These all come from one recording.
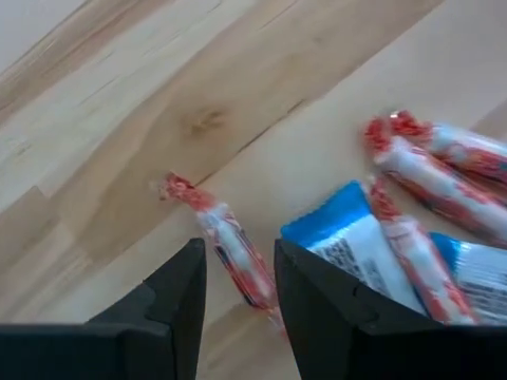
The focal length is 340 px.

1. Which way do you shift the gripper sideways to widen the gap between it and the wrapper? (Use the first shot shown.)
Left
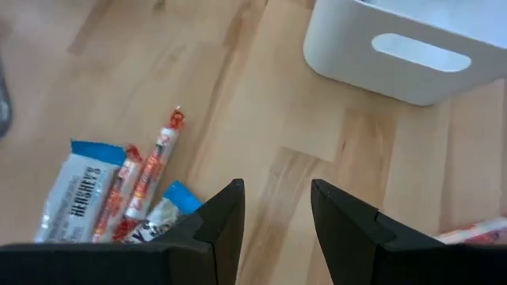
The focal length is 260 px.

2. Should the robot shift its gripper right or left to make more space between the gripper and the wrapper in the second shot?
Right
